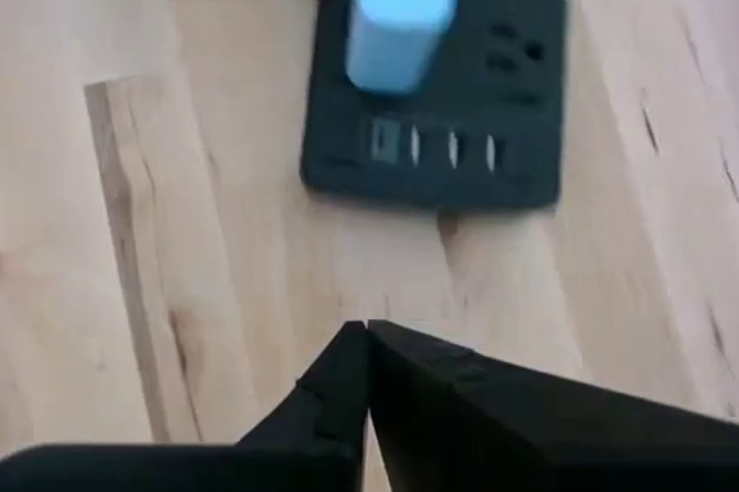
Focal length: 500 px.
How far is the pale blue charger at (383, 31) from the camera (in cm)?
16.1
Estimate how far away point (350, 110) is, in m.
0.192
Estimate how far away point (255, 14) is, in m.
0.213
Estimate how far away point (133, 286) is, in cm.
20.0
